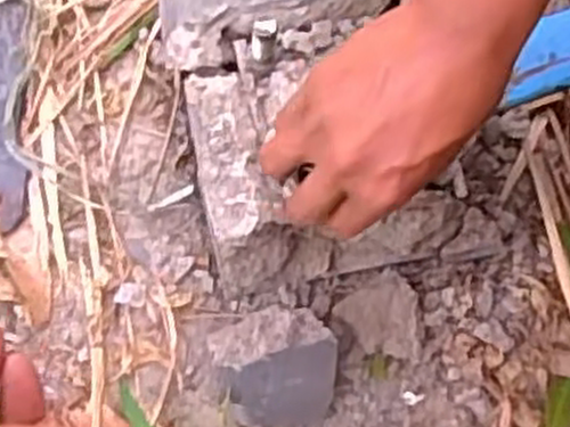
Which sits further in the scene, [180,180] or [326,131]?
[180,180]

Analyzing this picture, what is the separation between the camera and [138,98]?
26.89 inches

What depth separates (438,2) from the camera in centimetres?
41.6

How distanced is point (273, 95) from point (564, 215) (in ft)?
0.822

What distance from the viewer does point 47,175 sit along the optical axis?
0.651 metres

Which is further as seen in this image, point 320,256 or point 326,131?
point 320,256

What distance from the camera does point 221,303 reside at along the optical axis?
0.665m

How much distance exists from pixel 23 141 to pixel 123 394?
0.204 metres

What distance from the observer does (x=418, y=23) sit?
1.384 feet

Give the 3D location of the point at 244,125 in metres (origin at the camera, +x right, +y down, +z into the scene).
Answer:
(-0.027, -0.058, 0.591)

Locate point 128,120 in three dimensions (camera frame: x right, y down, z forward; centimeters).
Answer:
(-12.1, -7.2, 68.2)

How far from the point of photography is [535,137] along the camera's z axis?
2.262ft

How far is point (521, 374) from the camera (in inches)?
26.69

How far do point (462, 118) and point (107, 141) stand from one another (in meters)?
0.336

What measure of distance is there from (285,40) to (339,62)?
0.567 feet

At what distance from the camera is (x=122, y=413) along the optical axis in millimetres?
658

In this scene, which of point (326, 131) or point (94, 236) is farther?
point (94, 236)

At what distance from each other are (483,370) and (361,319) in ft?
0.329

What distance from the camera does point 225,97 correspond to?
1.945ft

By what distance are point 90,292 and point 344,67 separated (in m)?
0.310

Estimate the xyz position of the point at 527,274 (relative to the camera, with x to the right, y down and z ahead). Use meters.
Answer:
(0.182, 0.046, 0.682)
